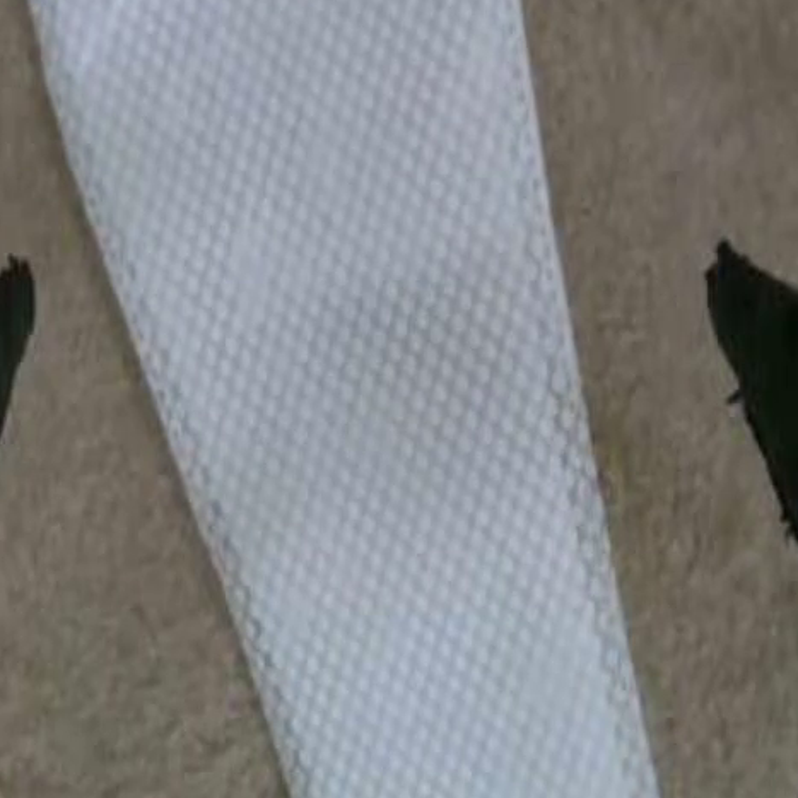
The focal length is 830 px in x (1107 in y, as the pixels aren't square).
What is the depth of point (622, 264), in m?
0.207
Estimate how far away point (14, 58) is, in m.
0.208
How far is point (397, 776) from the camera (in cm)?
20.2
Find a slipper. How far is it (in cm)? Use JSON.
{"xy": [308, 193], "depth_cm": 20.1}
